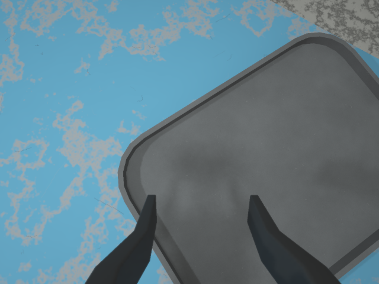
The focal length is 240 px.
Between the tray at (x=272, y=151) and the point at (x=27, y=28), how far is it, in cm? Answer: 31.5 cm
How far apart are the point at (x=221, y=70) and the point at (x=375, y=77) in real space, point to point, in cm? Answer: 16.9 cm
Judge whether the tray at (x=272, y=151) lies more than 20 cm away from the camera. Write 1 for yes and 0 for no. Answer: 1
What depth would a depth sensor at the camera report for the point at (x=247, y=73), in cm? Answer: 26.1 cm
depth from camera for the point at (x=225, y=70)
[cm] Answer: 27.9 cm
